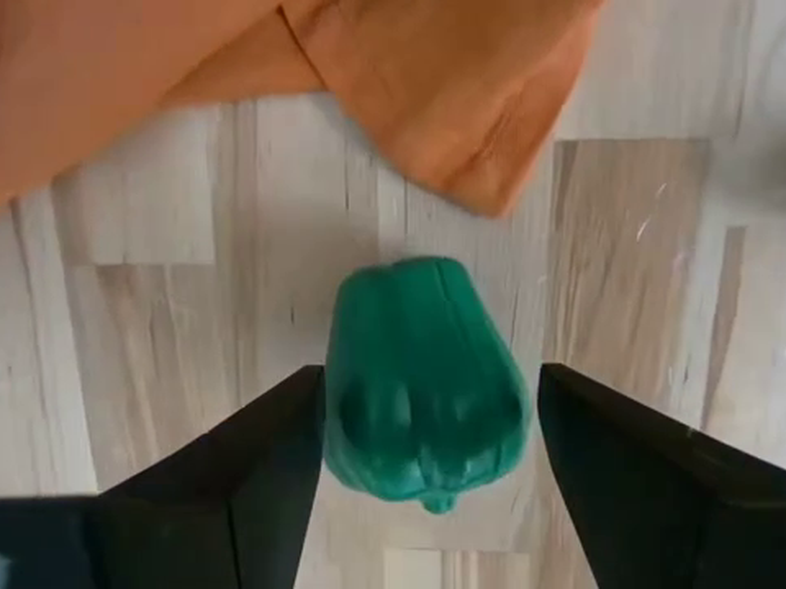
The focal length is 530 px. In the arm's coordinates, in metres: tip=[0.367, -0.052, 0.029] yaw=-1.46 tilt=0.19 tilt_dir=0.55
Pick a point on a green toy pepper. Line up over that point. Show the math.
Green toy pepper: pixel (424, 398)
Where the gripper would land: (439, 384)
Offset right in the image ≈ -0.003 m
Offset up in the image ≈ -0.001 m
Image right, in the arm's axes = (cos(yaw), sin(yaw)) = (cos(-1.46), sin(-1.46)) = (0.111, -0.994)
Image up, in the arm's axes = (-sin(yaw), cos(yaw)) = (0.994, 0.111)
Move = offset right · image right + offset up · image up = -0.003 · (0.111, -0.994) + (-0.001) · (0.994, 0.111) = (-0.001, 0.003) m
Target = tip + move = (0.367, -0.052) + (-0.001, 0.003) = (0.366, -0.049) m
Length of the move = √((-0.001)² + 0.003²) = 0.003 m
Already lined up (within 0.02 m)? 0.003 < 0.02, so yes
